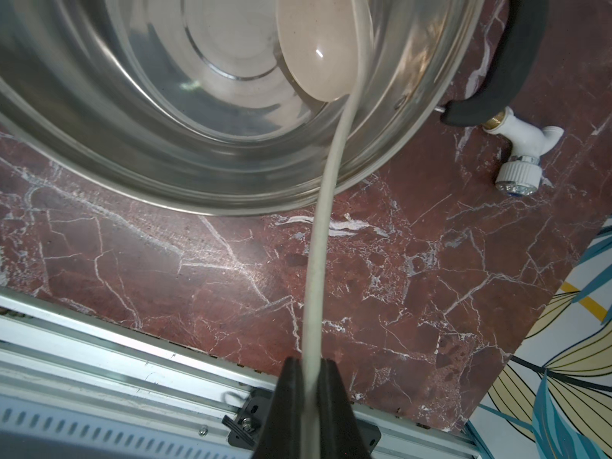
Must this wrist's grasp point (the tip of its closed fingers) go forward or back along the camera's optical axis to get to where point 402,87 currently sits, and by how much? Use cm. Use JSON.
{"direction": "forward", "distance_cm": 6.0}

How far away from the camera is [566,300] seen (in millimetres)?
414

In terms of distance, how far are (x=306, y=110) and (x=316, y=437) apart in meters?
0.228

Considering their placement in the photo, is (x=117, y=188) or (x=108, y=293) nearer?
(x=117, y=188)

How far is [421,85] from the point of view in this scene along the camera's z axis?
14.6 centimetres

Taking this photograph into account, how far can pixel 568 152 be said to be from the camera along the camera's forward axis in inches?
12.31

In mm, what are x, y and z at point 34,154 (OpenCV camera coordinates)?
(-215, -56, 210)

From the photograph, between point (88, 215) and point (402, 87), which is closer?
point (402, 87)

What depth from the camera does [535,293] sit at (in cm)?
36.6

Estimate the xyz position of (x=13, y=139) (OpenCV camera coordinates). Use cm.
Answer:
(-22.6, -6.5, 20.5)

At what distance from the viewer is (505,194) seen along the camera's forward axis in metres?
0.301

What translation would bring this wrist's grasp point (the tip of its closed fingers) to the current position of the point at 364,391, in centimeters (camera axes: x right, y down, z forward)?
(7.6, 15.4, 25.1)

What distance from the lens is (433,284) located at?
32.3cm

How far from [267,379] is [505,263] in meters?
0.339

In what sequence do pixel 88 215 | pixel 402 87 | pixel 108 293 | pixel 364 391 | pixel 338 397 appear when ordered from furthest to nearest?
pixel 364 391
pixel 108 293
pixel 88 215
pixel 402 87
pixel 338 397

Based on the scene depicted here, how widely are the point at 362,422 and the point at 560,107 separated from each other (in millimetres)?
446

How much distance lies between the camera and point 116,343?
10.49 inches

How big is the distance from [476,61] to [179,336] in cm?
40.9

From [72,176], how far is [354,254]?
0.874 feet

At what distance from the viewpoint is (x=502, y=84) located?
141 millimetres

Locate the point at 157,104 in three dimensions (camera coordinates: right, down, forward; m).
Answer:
(-0.120, -0.094, 0.211)

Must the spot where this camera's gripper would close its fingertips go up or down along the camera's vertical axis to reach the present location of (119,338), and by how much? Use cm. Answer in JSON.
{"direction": "down", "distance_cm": 5.1}

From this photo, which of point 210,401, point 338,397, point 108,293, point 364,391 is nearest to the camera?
point 338,397

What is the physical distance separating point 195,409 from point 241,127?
0.291 m

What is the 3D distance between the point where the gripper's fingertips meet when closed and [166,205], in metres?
0.097

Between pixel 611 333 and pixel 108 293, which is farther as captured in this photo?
pixel 611 333

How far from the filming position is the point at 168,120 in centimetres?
21.0
